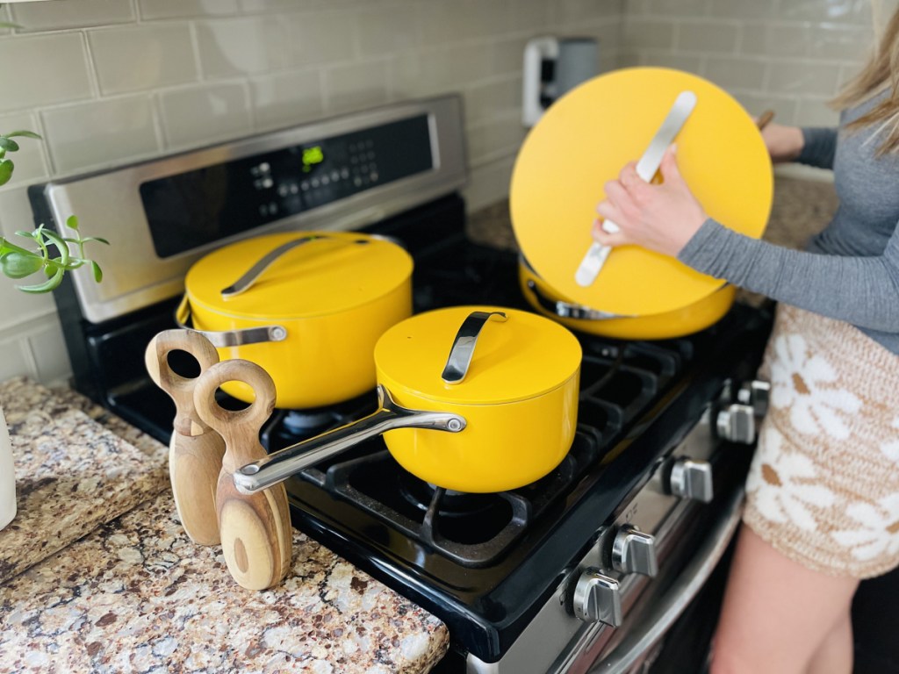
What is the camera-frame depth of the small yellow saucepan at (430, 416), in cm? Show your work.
Edge pixels: (242, 467), (558, 465)
Physical size across the view ≈ 28.1 cm
Apparent size = √((558 − 242)² + (467 − 465)²) = 316 px
Focal length ≈ 740 px
Depth = focal length × physical size / apparent size = 740 × 28.1 / 316 = 65.8 cm
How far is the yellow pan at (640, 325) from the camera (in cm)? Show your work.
Edge pixels: (519, 280), (730, 309)
Physical size across the view ≈ 27.5 cm
Apparent size = √((730 − 519)² + (309 − 280)²) = 213 px
Depth = focal length × physical size / apparent size = 740 × 27.5 / 213 = 95.5 cm
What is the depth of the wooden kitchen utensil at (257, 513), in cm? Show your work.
Edge pixels: (226, 361), (268, 589)
Physical size across the view ≈ 18.8 cm
Apparent size = √((268 − 226)² + (589 − 361)²) = 232 px
Depth = focal length × physical size / apparent size = 740 × 18.8 / 232 = 60.0 cm
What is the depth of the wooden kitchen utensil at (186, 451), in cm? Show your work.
Edge pixels: (183, 329), (197, 544)
Physical size across the view ≈ 18.8 cm
Apparent size = √((197 − 183)² + (544 − 329)²) = 215 px
Depth = focal length × physical size / apparent size = 740 × 18.8 / 215 = 64.7 cm
